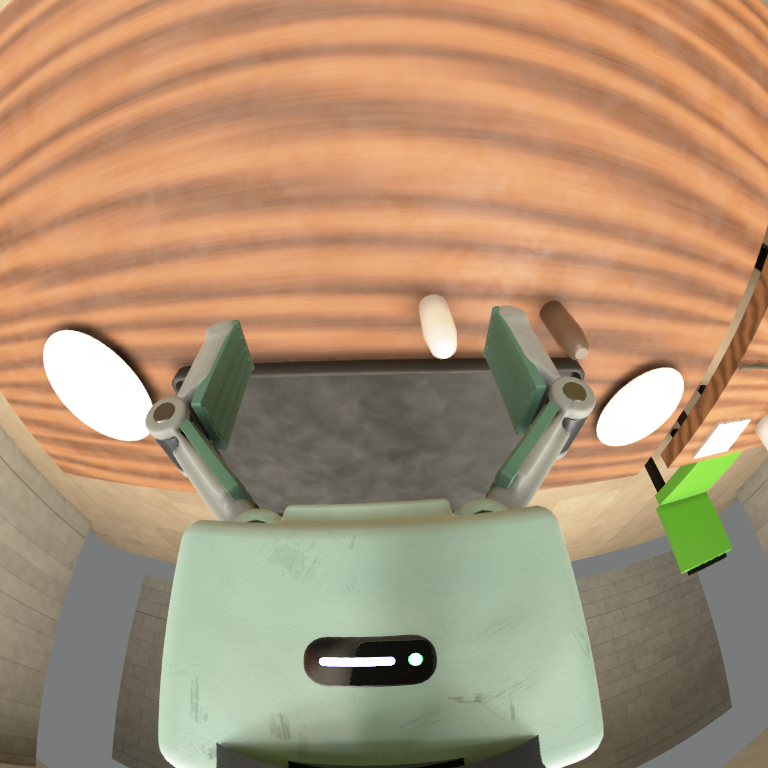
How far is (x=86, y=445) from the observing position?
0.605 m

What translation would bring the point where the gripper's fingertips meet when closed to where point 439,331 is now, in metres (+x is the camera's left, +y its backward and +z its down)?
(-0.062, -0.209, -0.033)

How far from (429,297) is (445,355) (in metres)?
0.087

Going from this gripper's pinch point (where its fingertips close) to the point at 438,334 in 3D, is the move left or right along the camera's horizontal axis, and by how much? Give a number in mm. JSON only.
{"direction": "right", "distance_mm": 61}

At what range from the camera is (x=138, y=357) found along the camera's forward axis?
1.468 ft

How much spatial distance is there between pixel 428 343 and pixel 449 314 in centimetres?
4.8

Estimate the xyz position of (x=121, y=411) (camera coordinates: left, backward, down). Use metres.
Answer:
(0.484, -0.519, 0.051)

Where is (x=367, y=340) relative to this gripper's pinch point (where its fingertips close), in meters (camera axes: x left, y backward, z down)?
(0.014, -0.306, -0.036)

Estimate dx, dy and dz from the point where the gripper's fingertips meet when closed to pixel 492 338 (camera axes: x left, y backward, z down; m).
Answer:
(-0.048, 0.006, 0.002)

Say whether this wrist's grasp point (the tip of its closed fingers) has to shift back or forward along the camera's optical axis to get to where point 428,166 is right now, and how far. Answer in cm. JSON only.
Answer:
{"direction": "forward", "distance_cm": 16.5}

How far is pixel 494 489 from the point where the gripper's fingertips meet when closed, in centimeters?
7.8

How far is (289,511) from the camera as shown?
0.204 ft

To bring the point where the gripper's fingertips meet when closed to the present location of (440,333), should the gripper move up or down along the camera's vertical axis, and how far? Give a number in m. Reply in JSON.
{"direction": "up", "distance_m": 0.031}

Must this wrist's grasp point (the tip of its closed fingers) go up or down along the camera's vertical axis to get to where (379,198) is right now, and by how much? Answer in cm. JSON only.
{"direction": "up", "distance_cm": 17.0}

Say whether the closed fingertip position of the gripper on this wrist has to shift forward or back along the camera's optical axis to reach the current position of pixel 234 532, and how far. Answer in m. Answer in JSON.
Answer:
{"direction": "back", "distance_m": 0.081}

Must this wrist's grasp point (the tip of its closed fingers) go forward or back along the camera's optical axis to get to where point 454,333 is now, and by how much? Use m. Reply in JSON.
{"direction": "forward", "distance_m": 0.215}

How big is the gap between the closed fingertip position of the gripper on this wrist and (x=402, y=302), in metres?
0.283

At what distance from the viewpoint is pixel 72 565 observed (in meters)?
2.411

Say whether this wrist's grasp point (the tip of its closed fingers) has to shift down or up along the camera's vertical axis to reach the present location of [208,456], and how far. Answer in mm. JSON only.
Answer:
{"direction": "down", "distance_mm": 38}

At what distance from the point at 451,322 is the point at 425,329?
0.028 meters
